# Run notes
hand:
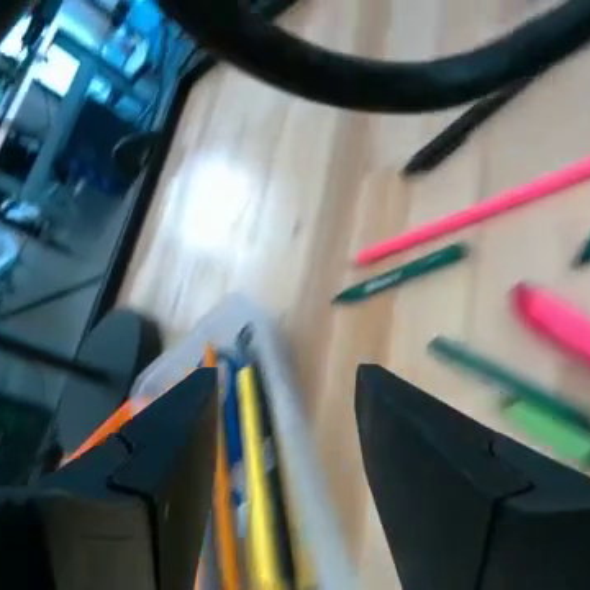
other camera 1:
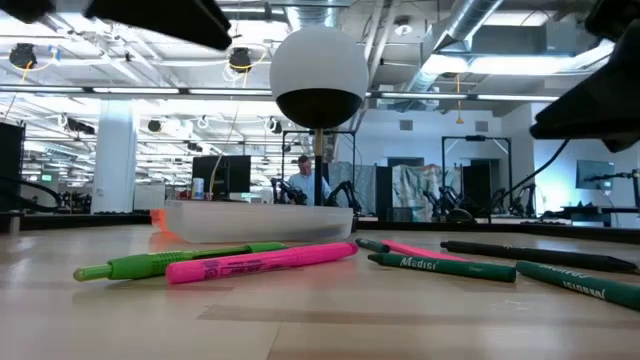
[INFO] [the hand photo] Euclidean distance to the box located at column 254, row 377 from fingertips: 0.23 metres
